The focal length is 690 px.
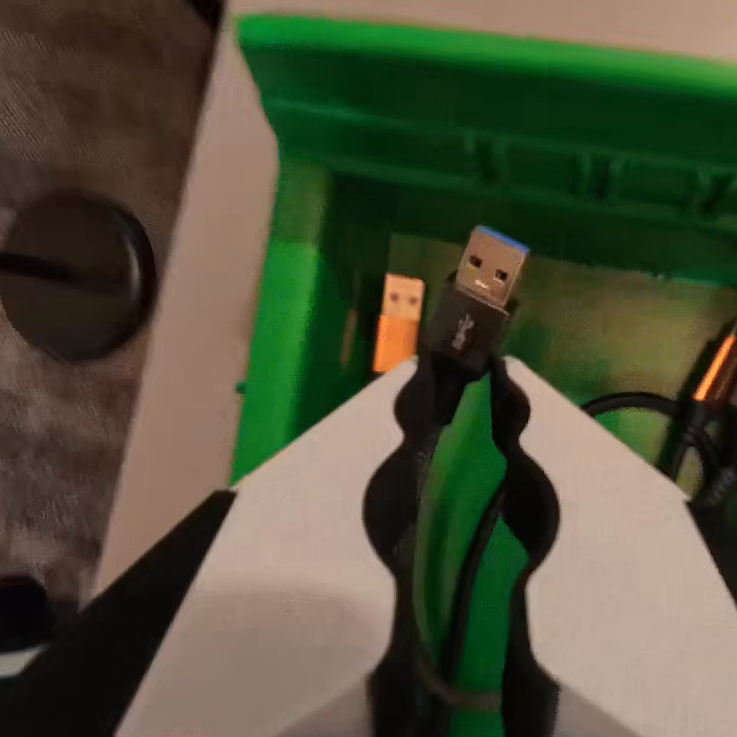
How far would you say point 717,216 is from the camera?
14.9 centimetres

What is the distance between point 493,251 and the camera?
5.29 inches

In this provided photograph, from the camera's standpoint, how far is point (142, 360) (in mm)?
1081

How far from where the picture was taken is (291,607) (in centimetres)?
7.7

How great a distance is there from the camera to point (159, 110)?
1080 millimetres

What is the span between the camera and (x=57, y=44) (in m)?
1.131
